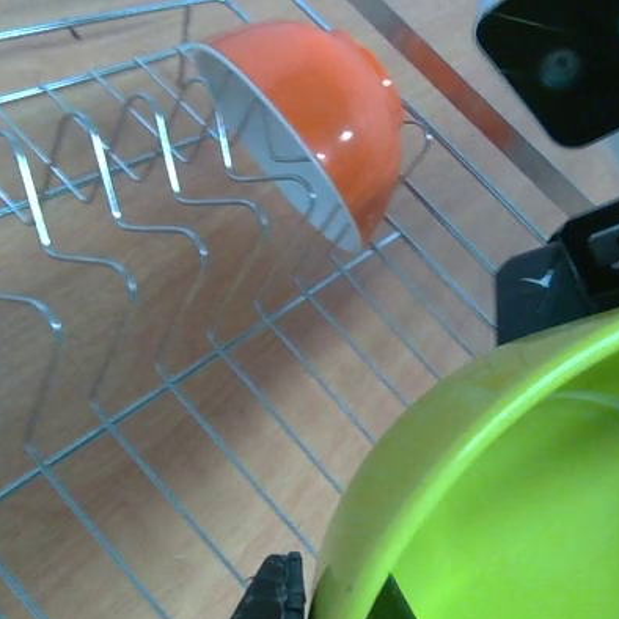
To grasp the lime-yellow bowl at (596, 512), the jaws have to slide right.
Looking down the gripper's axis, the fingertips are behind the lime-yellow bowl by 3.3 cm.
